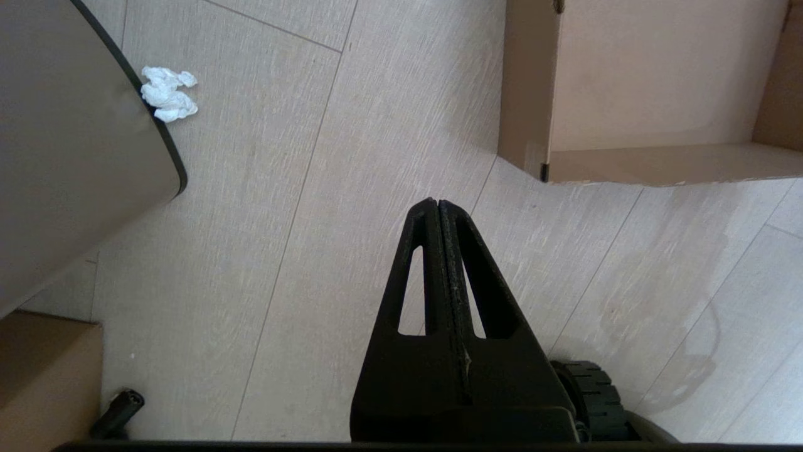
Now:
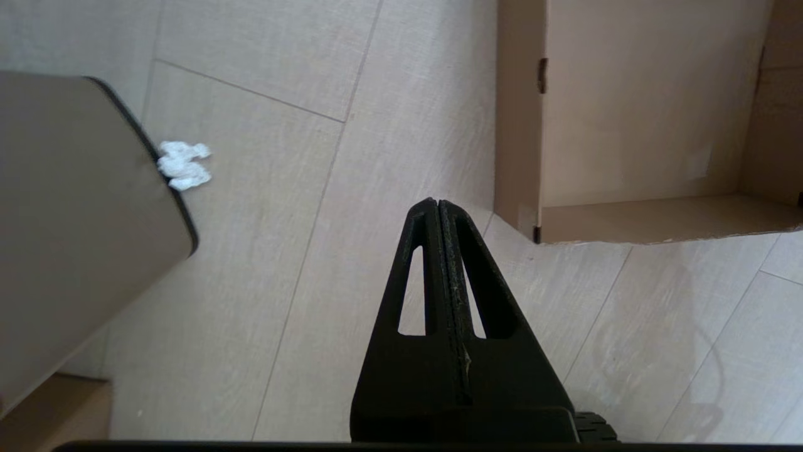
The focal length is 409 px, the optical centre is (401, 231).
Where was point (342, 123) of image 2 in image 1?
[340, 53]
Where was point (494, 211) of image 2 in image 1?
[498, 153]
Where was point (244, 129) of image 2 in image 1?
[234, 56]
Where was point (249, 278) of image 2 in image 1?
[241, 220]
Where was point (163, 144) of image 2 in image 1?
[145, 70]
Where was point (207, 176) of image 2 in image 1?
[194, 107]
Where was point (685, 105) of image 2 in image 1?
[706, 42]
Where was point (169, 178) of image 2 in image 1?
[154, 108]
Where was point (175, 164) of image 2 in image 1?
[159, 92]
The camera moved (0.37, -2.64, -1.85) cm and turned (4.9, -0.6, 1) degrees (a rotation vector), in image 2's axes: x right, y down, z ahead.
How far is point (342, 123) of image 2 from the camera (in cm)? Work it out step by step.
In image 1: (340, 53)
Lens distortion: small
With the camera's turn undone = (340, 53) rotated by (-4.9, 0.6, -1) degrees = (344, 94)
Parallax in y = 94 - 123 = -29 px
Pixels from centre = 94 - 231 = -137 px
Depth = (focal length × move down - pixels from centre × move ahead) / parallax = (409 × (-2.64) - (-137) × (-1.85)) / (-29) = (-1079.76 - 253.45) / (-29) = -1333.21 / (-29) = 46.0 cm
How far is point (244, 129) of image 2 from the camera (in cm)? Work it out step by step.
In image 1: (234, 56)
Lens distortion: small
With the camera's turn undone = (234, 56) rotated by (-4.9, 0.6, -1) degrees = (242, 99)
Parallax in y = 99 - 129 = -30 px
Pixels from centre = 99 - 231 = -132 px
Depth = (focal length × move down - pixels from centre × move ahead) / parallax = (409 × (-2.64) - (-132) × (-1.85)) / (-30) = (-1079.76 - 244.2) / (-30) = -1323.96 / (-30) = 44.1 cm
